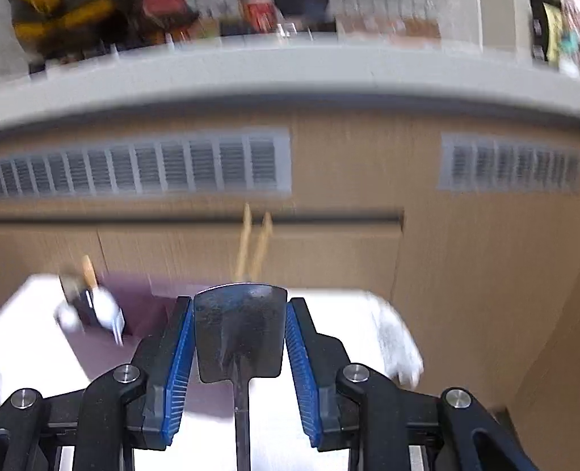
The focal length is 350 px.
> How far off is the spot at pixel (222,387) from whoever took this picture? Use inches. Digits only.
10.9
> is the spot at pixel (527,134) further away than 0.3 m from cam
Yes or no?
yes
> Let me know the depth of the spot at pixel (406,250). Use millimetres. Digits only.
471
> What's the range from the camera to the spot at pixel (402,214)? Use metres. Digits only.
0.450
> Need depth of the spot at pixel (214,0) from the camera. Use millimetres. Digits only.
768
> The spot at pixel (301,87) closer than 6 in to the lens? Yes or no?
no
